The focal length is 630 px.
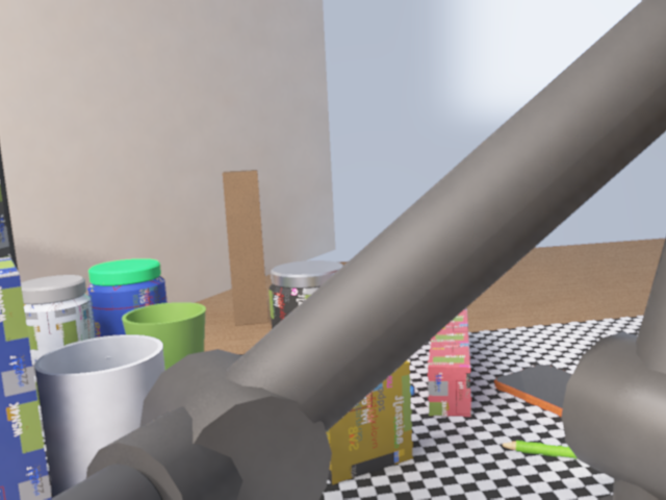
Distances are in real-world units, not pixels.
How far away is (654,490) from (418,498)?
0.624 ft

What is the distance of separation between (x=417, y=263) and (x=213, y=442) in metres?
0.13

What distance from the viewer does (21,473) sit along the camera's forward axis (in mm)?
427

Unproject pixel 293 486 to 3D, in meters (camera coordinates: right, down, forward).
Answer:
(-0.020, 0.120, 0.323)

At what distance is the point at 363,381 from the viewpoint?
12.70 inches

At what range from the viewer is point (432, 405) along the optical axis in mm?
581

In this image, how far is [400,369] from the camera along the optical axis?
49.1cm

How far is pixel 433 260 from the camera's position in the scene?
312mm

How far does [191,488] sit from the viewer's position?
281 millimetres

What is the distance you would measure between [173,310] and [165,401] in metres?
0.32

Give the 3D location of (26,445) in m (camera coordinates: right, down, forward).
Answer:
(-0.198, 0.127, 0.426)

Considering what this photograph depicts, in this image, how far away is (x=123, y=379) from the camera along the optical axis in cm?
46.1

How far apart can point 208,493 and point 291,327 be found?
0.09 meters

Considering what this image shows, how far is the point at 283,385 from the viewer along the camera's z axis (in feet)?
1.04
